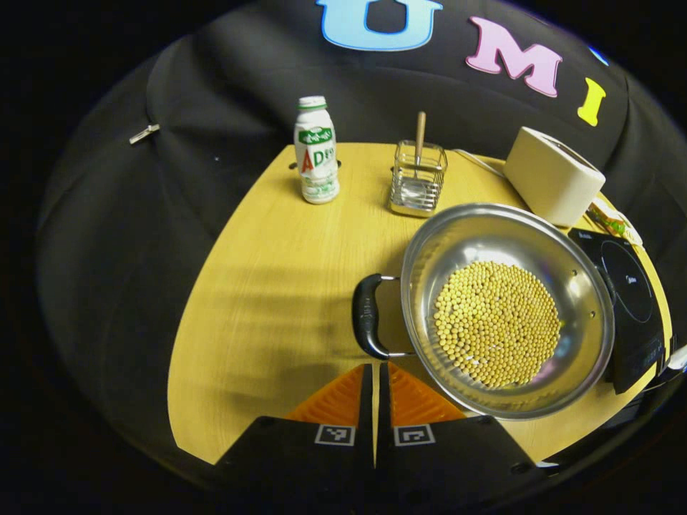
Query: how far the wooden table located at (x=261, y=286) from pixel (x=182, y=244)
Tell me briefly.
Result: Pixel (x=182, y=244) lies at a distance from the wooden table located at (x=261, y=286) of about 56 cm.
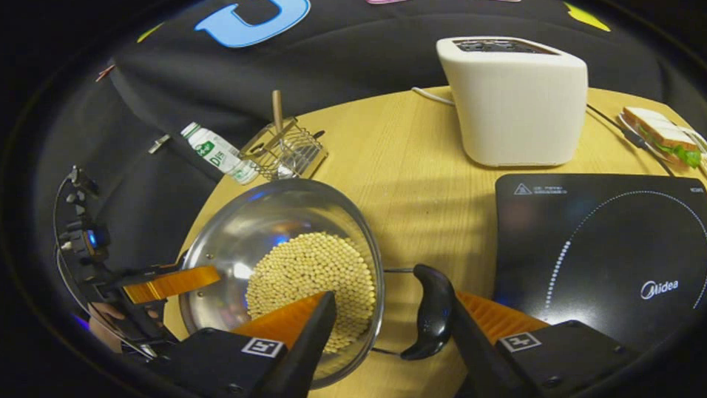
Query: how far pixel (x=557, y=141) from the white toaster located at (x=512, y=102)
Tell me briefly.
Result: The white toaster located at (x=512, y=102) lies at a distance from pixel (x=557, y=141) of about 7 cm.
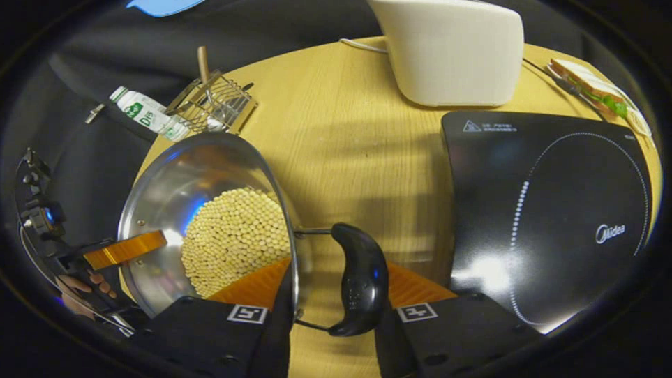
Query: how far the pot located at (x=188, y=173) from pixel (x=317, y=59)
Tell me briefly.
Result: Pixel (x=317, y=59) lies at a distance from the pot located at (x=188, y=173) of about 32 cm.
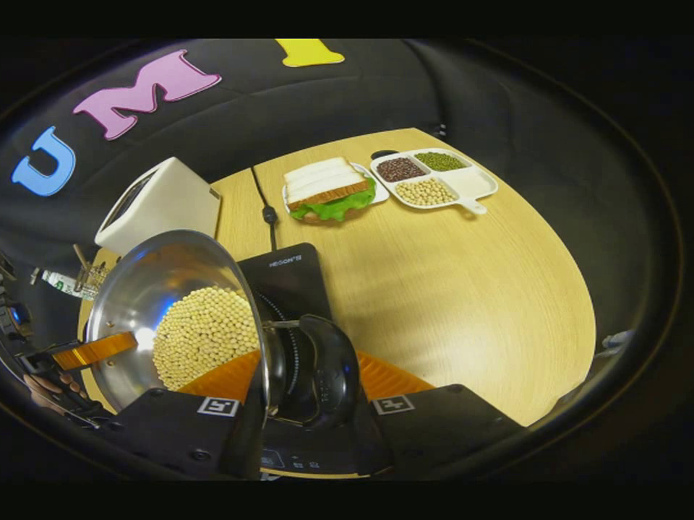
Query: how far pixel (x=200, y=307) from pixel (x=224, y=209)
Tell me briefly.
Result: Pixel (x=224, y=209) lies at a distance from pixel (x=200, y=307) of about 24 cm.
